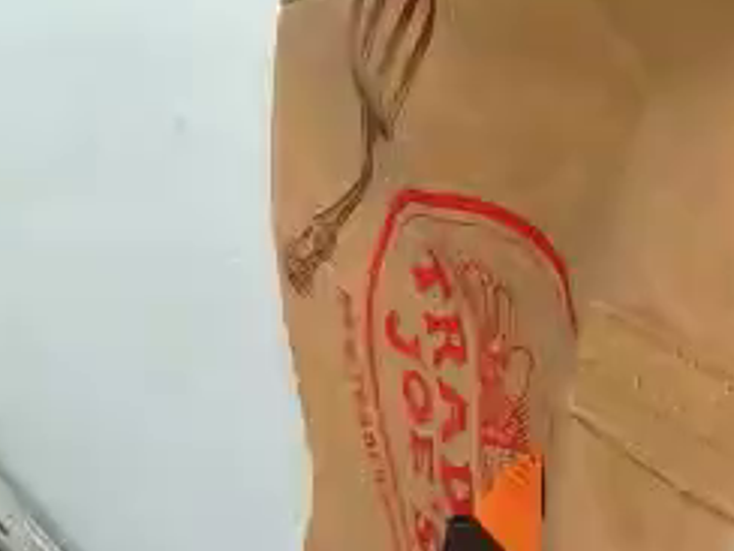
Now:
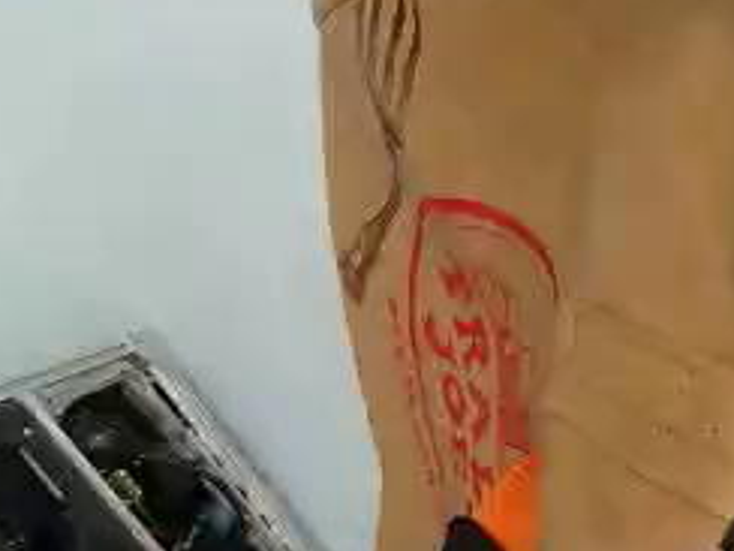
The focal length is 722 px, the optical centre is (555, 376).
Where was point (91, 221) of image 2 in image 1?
out of view
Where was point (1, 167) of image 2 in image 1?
out of view
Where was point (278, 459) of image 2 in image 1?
[83, 521]
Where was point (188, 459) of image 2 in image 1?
out of view
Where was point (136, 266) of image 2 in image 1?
out of view
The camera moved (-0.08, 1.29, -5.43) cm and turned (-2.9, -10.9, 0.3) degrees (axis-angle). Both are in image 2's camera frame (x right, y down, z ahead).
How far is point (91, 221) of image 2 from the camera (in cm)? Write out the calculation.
Same point in image 1: out of view, so can't triangulate
Depth ≈ 92.3 cm
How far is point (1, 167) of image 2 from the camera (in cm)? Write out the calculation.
Same point in image 1: out of view, so can't triangulate
Depth ≈ 90.2 cm
